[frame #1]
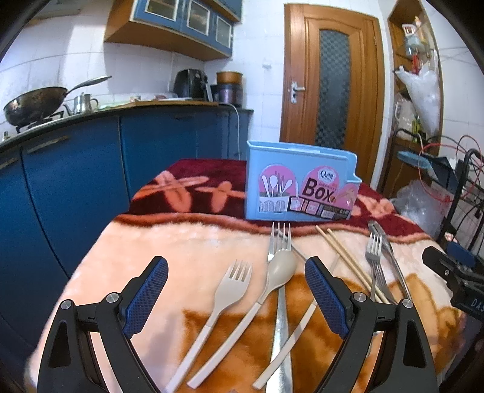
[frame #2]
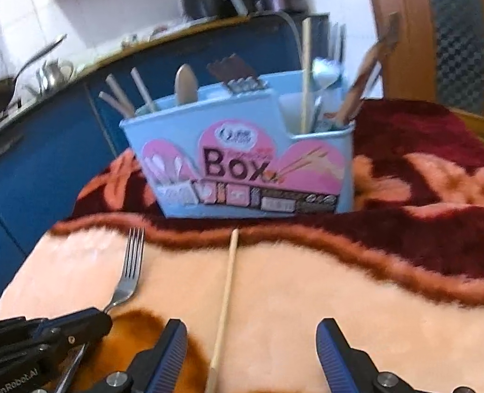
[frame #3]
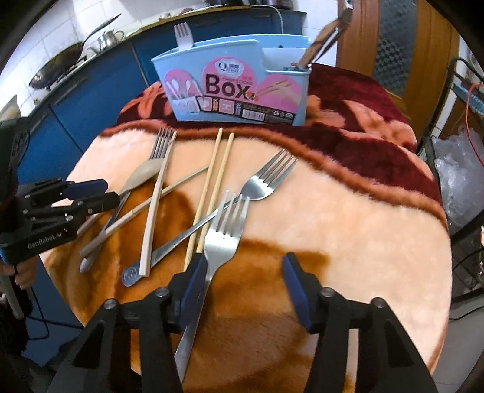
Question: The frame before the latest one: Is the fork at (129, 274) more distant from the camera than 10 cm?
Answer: yes

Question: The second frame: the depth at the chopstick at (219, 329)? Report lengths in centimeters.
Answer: roughly 15.5 cm

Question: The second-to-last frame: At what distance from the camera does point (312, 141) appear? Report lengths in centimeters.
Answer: roughly 19.3 cm

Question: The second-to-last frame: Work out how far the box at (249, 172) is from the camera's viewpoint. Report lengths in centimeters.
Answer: roughly 21.9 cm

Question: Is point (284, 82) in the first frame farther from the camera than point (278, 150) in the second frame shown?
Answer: yes

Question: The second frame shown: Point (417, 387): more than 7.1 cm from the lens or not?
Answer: yes

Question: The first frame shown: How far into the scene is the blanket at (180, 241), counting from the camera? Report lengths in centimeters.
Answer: roughly 21.4 cm

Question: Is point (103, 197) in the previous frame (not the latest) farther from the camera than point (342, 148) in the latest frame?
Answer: yes

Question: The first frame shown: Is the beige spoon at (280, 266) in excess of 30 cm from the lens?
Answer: no

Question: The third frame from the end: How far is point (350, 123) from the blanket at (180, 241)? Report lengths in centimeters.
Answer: roughly 153.2 cm

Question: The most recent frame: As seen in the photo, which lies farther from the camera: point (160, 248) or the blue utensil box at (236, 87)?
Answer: the blue utensil box at (236, 87)

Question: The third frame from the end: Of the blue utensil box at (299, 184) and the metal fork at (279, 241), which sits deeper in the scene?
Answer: the blue utensil box

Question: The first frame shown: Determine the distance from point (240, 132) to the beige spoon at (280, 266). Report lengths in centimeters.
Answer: roughly 141.9 cm

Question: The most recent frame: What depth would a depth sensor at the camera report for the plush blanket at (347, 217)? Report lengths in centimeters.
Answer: roughly 13.1 cm

